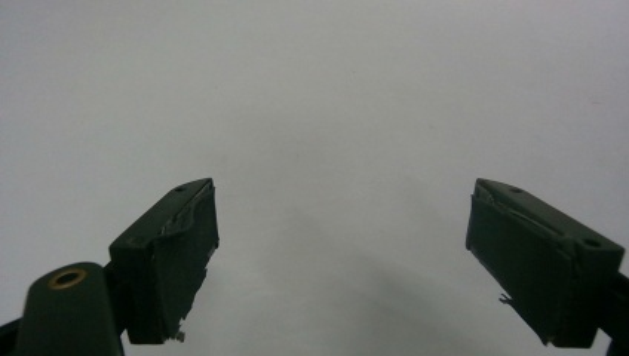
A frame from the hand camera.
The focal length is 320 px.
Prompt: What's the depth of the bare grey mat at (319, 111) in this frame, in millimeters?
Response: 170 mm, roughly.

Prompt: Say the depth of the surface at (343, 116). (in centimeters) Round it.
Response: The camera is 17 cm from the surface at (343, 116).

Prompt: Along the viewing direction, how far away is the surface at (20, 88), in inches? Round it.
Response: That's 6 in.

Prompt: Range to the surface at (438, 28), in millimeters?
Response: It's roughly 222 mm from the lens.

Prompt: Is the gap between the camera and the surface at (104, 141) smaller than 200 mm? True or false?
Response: True

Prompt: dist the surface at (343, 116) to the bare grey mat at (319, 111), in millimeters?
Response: That's roughly 13 mm.

